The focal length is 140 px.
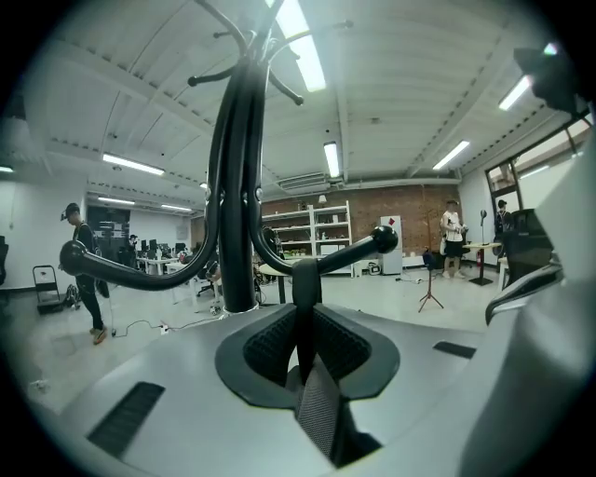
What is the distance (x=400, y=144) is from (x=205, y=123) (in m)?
3.509

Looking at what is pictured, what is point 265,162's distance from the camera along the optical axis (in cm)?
296.7

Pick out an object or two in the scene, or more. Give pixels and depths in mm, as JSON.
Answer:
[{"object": "rack pole", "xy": [237, 206], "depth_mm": 108}]

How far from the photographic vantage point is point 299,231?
403.5cm

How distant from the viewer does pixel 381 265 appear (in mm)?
3360

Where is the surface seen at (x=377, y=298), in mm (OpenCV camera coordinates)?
(1288, 1018, 2046)

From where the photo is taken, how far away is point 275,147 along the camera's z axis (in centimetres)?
245.7

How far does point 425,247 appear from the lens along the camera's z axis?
3.343 metres

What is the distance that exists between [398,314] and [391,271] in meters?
1.967

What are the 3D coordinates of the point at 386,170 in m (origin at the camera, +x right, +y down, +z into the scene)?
(2.378, -1.856, 3.308)

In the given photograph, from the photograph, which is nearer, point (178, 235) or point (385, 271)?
point (385, 271)

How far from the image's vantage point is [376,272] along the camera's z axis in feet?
10.913

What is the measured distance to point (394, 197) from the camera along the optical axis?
359.2 cm

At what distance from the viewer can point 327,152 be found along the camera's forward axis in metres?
2.112

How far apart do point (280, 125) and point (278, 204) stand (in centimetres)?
258.7

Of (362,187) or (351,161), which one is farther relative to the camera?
(362,187)

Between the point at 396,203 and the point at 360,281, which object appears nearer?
the point at 360,281

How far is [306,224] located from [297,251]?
2.614 ft
